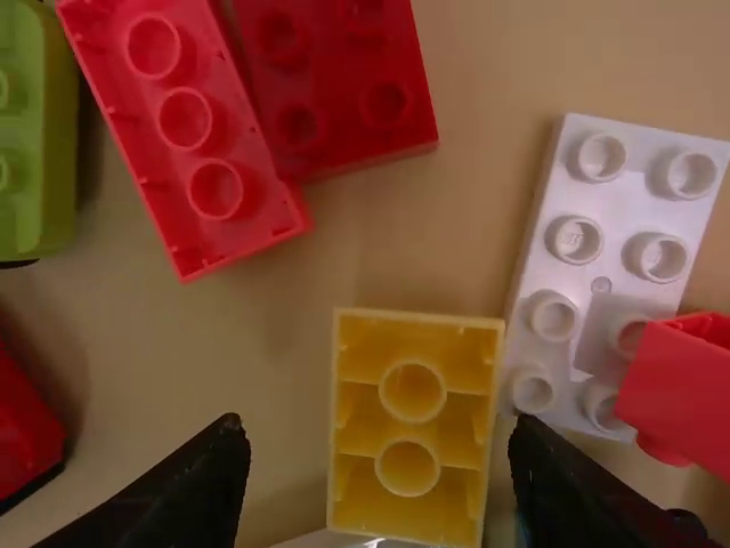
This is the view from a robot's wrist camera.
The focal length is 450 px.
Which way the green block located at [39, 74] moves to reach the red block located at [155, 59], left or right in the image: right.
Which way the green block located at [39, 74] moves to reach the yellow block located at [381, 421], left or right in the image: right.
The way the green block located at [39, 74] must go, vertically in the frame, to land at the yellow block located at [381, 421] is down.
